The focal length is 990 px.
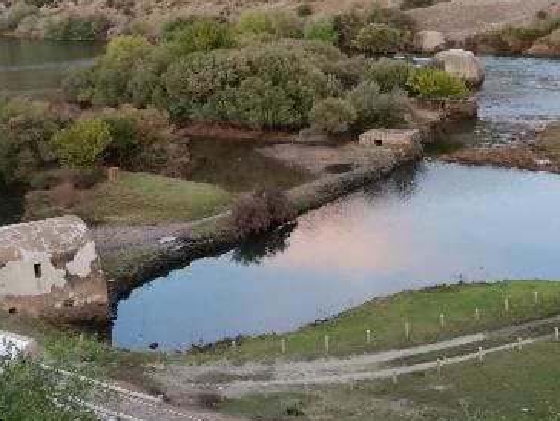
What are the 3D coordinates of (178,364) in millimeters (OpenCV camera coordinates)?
(-2815, 4264, 28425)

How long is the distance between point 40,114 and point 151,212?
11.6 meters

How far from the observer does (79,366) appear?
14.6 meters

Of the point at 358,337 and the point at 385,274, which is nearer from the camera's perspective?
the point at 358,337

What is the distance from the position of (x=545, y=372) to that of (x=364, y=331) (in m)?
6.28

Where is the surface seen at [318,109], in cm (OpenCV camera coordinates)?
(218, -573, 5601)

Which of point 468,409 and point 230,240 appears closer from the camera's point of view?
point 468,409

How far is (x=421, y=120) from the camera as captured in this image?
2391 inches

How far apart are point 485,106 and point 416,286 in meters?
34.0

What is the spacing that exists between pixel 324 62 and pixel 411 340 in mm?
37413

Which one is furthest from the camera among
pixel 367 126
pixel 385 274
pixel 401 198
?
pixel 367 126

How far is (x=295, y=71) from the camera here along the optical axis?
59142 millimetres

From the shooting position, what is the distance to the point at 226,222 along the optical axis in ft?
138

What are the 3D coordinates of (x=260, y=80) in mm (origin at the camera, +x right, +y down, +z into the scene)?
(-1194, -7748, 58727)

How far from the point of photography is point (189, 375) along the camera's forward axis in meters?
27.2

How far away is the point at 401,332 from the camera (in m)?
29.7

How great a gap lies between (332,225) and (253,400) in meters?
19.1

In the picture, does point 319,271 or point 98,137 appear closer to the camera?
point 319,271

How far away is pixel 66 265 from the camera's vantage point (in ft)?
107

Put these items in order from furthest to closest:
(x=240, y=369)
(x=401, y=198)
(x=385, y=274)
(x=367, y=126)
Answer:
1. (x=367, y=126)
2. (x=401, y=198)
3. (x=385, y=274)
4. (x=240, y=369)

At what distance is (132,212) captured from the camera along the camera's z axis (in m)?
44.2

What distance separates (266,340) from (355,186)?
19.5 m

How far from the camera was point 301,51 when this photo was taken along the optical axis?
62550 mm
